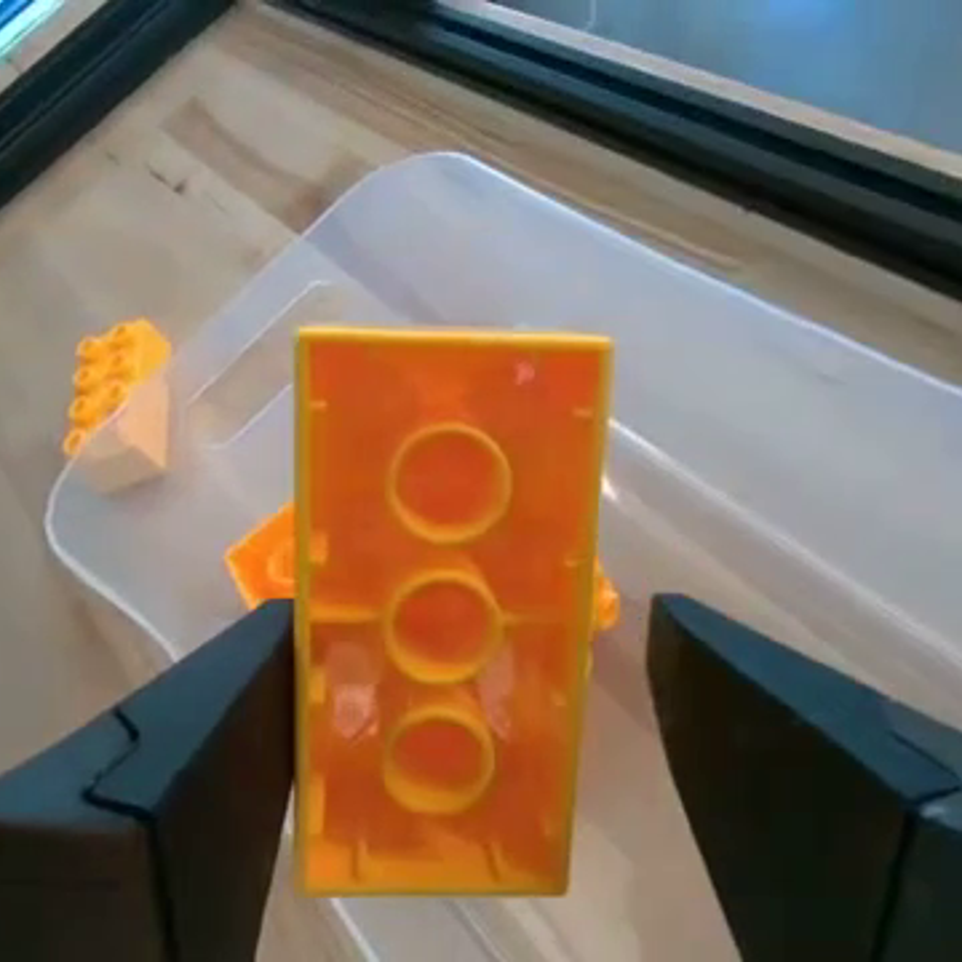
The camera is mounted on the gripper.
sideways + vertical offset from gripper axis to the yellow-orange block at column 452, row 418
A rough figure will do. 0.00 metres left, then 0.03 metres up.
